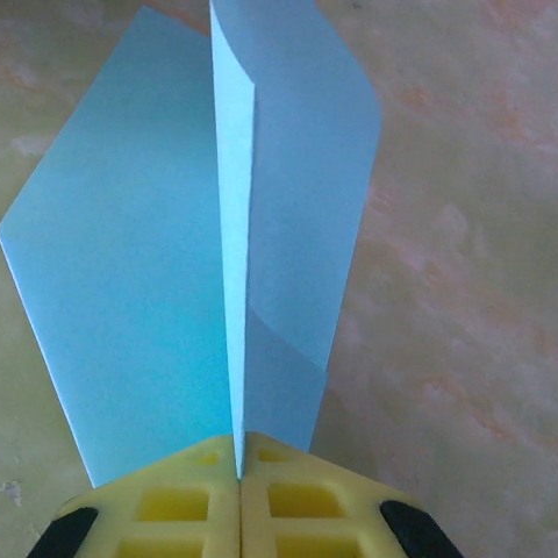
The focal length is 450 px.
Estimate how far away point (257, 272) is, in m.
0.137
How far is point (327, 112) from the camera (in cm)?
16.9
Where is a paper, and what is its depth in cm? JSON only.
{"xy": [178, 235], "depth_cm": 13.4}
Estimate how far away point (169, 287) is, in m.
0.128
